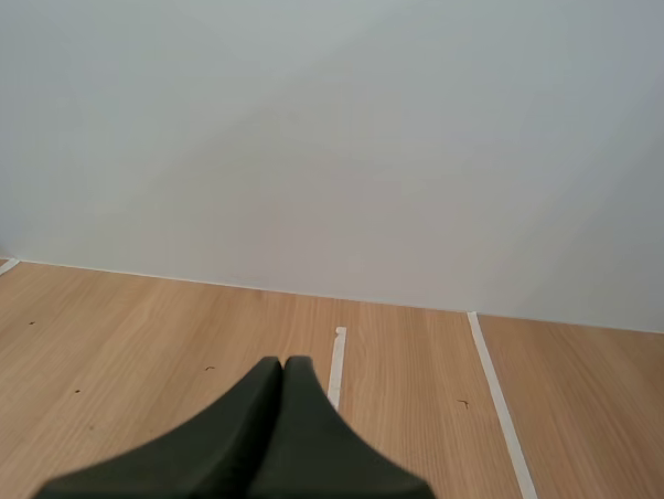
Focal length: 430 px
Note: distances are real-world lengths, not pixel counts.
How far would I have to move to get from the spot at (20, 182) to the spot at (568, 307) in a straight line?
Answer: 69.3 cm
Find which of the spot at (20, 182) and the spot at (402, 458) lies farther from the camera.
Answer: the spot at (20, 182)
What's nearer the camera in this picture, the spot at (539, 133) or the spot at (568, 307)?
Answer: the spot at (539, 133)
How much distance lies between the spot at (317, 415) and the spot at (539, 133), point to point?
Answer: 44.0 cm
What depth would a depth sensor at the camera report for the spot at (317, 415)?
Answer: 8.2 cm
Tell me which of the spot at (601, 375) and the spot at (304, 441) sits nearer to the lens.
Answer: the spot at (304, 441)
Q: distance between the spot at (402, 458) and the spot at (304, 441)?
Answer: 32.5 cm
